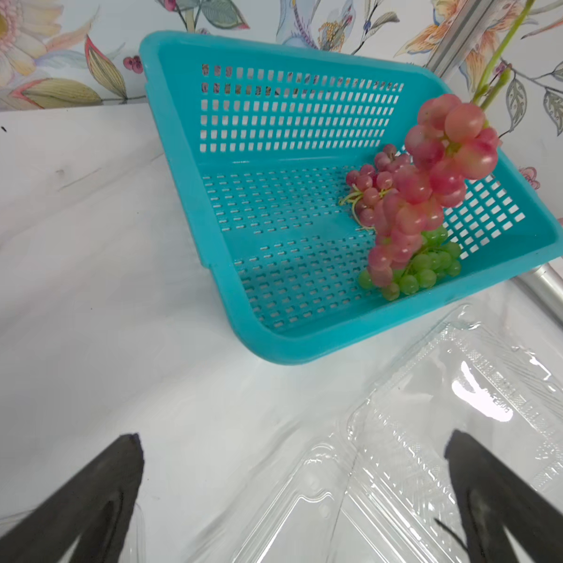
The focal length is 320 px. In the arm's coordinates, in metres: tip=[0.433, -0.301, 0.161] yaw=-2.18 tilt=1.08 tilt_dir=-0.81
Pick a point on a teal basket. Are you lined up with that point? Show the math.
Teal basket: at (270, 118)
Where the gripper would land, going straight down: (222, 475)
Gap right in the image ≈ 0.005 m
Gap up in the image ≈ 0.299 m
Image right, in the arm's axes = (cos(yaw), sin(yaw)) = (cos(-2.18), sin(-2.18)) = (-0.572, -0.820)
Image up, in the arm's axes = (-sin(yaw), cos(yaw)) = (0.820, -0.572)
Move = gap right * image right + gap up * image up = 0.005 * (-0.572, -0.820) + 0.299 * (0.820, -0.572) = (0.242, -0.175) m
Goal = tip + move = (0.433, -0.301) + (0.242, -0.175) = (0.675, -0.476) m
Distance to move = sqrt(0.242^2 + (-0.175)^2) = 0.299 m
Lined up (within 0.02 m)? 0.299 >= 0.02, so no
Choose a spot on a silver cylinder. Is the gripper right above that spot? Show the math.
Silver cylinder: at (543, 280)
Where the gripper would land, going straight down: (222, 475)
Gap right in the image ≈ 0.371 m
Gap up in the image ≈ 0.199 m
Image right, in the arm's axes = (cos(yaw), sin(yaw)) = (cos(-2.18), sin(-2.18)) = (-0.572, -0.820)
Image up, in the arm's axes = (-sin(yaw), cos(yaw)) = (0.820, -0.572)
Move = gap right * image right + gap up * image up = 0.371 * (-0.572, -0.820) + 0.199 * (0.820, -0.572) = (-0.049, -0.418) m
Goal = tip + move = (0.433, -0.301) + (-0.049, -0.418) = (0.384, -0.719) m
Distance to move = sqrt((-0.049)^2 + (-0.418)^2) = 0.421 m
Lined up (within 0.02 m)? 0.421 >= 0.02, so no
